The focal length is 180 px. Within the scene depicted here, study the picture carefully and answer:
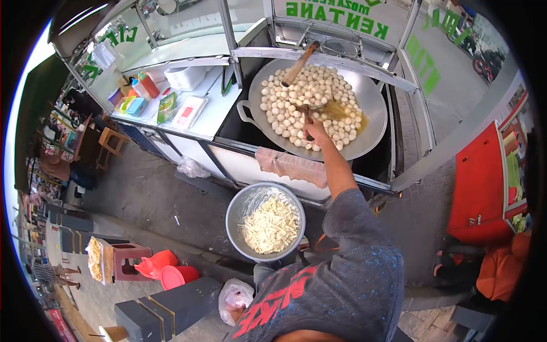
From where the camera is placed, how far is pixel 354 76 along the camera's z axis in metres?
0.810

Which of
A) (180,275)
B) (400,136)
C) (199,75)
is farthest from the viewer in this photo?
(180,275)

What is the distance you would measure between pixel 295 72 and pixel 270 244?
850 millimetres

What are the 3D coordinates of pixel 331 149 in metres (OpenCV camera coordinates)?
(0.181, -0.073, 0.506)

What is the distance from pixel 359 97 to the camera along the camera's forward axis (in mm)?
823

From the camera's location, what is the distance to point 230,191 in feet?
3.928

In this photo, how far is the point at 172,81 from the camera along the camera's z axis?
0.754m

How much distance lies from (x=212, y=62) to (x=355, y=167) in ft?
3.575

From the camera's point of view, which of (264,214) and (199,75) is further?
(264,214)

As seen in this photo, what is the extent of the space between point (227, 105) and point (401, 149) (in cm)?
84.3

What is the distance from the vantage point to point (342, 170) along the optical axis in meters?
0.426

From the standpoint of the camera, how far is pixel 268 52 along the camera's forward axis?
1.865ft

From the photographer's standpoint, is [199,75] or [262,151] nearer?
[262,151]

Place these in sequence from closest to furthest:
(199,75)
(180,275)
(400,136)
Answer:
1. (400,136)
2. (199,75)
3. (180,275)

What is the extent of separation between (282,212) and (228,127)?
1.881ft

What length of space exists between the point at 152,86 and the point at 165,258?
1.194m

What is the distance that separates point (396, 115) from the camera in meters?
0.698

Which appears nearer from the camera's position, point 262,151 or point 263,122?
point 262,151

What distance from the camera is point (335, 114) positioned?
84.1 cm

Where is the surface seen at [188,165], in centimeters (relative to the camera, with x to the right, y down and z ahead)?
(-54.0, -5.0, 104.8)

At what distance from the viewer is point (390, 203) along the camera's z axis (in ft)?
3.903

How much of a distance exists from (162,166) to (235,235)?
1525 mm

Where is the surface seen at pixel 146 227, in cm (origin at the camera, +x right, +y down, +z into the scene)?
(-154.3, 66.7, 166.9)
